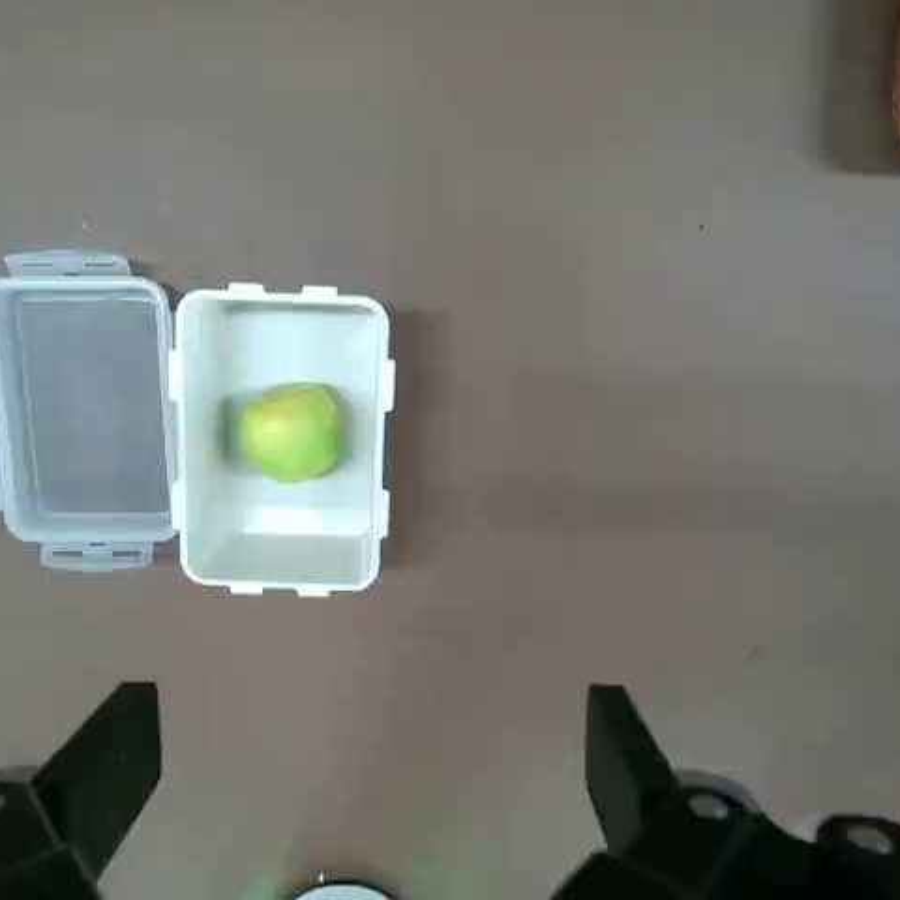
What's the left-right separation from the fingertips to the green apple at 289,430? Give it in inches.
For the green apple at 289,430: 3.5in to the left.
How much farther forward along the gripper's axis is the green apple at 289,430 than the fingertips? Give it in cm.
Around 37.5cm to go.
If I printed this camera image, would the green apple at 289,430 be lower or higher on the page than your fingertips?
The green apple at 289,430 is higher in the camera image.
